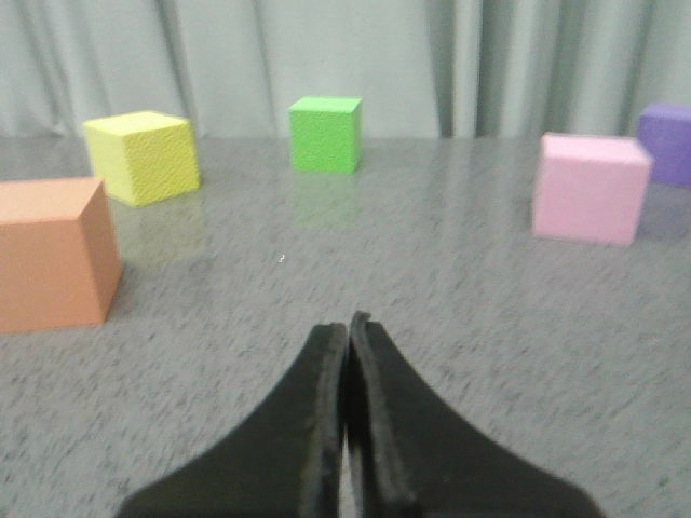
please estimate depth for the green cube located at column 326, row 133
A) 0.493 metres
B) 0.135 metres
C) 0.258 metres
D) 0.944 metres
-> A
So how far is the pink cube located at column 591, row 187 from the orange cube located at column 52, row 251?
A) 1.513 metres
B) 0.320 metres
C) 0.696 metres
D) 3.290 metres
-> B
Say how far the purple cube located at column 667, row 141 is from the spot at column 436, row 416.
A) 1.018 metres
B) 0.229 metres
C) 0.483 metres
-> C
Please determine how far apart the green cube located at column 326, row 133 and the spot at column 247, row 380 are.
A) 0.440 metres
B) 0.303 metres
C) 0.209 metres
D) 0.144 metres
-> B
I want to know how far the pink cube located at column 591, row 187 is from the camera.
A) 0.352 metres
B) 0.191 metres
-> A
Roughly how much farther back than the orange cube located at column 52, row 251 is the yellow cube located at column 141, row 158?
A) 0.303 metres
B) 0.164 metres
-> B
Quick one: the purple cube located at column 667, row 141 nearer the lens than the spot at column 578, row 284?
A) No
B) Yes
-> A
